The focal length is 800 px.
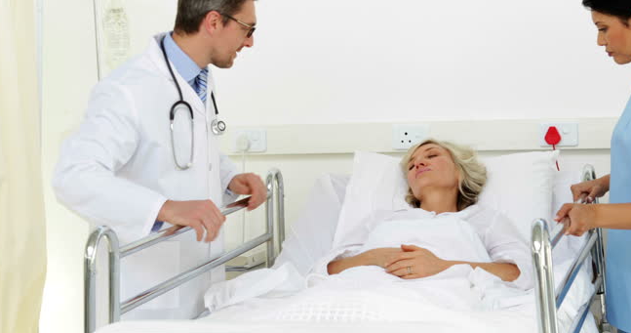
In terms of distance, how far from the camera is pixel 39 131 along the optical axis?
2.84 m

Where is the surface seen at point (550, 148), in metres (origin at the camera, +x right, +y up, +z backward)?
(0.80, 0.06, -2.72)

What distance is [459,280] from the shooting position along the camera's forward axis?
1.87 metres

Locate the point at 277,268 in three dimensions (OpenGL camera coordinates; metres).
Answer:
(-0.10, -0.27, -2.17)

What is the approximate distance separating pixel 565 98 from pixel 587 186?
0.53 metres

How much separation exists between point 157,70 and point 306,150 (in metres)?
1.04

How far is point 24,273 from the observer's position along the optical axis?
280 centimetres

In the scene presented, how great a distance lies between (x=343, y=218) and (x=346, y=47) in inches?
28.0

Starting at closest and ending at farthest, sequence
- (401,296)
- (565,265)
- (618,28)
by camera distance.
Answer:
(401,296)
(618,28)
(565,265)

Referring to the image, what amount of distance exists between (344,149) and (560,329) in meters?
1.31

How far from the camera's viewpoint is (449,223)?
7.26 feet

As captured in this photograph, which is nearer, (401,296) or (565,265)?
(401,296)

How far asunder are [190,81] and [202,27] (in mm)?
140

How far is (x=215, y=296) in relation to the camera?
1969mm

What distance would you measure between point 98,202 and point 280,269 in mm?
506

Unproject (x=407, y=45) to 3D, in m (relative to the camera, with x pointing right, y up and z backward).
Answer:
(0.33, 0.43, -2.84)

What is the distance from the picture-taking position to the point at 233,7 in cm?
203

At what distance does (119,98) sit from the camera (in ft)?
6.07

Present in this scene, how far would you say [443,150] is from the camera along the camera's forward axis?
247cm

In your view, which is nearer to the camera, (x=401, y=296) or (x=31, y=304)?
(x=401, y=296)

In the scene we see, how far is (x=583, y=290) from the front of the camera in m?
1.93

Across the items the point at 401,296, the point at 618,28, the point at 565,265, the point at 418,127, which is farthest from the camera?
the point at 418,127
